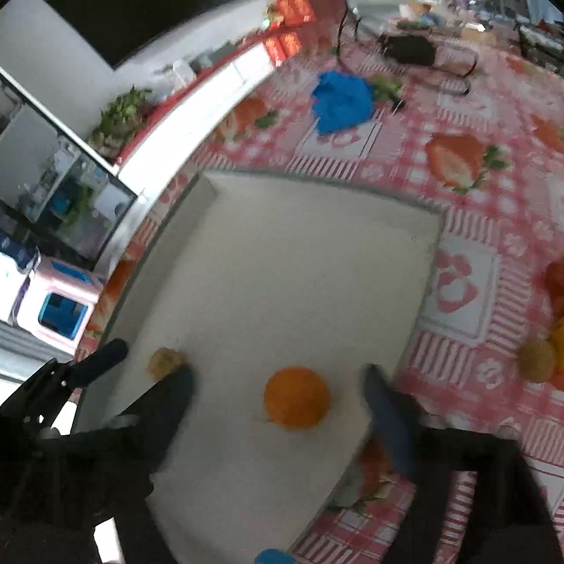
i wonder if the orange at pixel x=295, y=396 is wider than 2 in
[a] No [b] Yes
[a] No
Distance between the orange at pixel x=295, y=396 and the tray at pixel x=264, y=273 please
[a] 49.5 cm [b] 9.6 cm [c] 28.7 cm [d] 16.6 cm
[b] 9.6 cm
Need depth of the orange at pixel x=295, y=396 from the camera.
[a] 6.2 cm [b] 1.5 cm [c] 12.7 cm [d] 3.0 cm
[c] 12.7 cm
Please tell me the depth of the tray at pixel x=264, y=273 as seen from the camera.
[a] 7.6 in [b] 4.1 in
[a] 7.6 in
